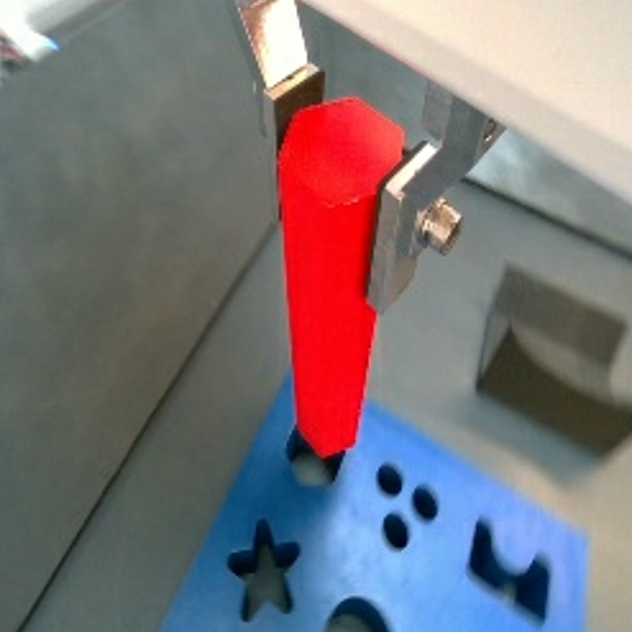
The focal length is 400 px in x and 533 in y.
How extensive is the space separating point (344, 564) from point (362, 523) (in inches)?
0.93

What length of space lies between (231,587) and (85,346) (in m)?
0.174

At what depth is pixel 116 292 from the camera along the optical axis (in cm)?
32.2

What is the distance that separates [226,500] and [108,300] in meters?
0.154

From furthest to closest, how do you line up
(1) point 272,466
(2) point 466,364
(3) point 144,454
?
(2) point 466,364 → (3) point 144,454 → (1) point 272,466

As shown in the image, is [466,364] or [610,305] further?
[610,305]

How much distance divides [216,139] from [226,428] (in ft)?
0.708

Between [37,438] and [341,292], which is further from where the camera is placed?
[37,438]

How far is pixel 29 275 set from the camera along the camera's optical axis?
276mm

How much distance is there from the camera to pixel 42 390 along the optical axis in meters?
0.279

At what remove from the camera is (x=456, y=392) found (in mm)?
381

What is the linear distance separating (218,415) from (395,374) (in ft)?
0.547

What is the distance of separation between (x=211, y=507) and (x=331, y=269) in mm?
236

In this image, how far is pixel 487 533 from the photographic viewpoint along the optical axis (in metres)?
0.277

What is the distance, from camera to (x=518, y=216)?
510 mm

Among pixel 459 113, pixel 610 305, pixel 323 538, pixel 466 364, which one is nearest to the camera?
pixel 459 113

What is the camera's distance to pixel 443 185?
0.114m

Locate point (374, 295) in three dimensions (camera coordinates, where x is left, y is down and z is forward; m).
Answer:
(-0.020, -0.005, 0.139)

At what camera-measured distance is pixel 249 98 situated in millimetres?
438

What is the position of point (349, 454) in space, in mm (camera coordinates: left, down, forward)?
(-24, 75, 291)

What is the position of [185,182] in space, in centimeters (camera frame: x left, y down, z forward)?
(12.2, -9.4, 37.4)

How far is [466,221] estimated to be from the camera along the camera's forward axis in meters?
0.496

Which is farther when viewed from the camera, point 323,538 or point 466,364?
point 466,364
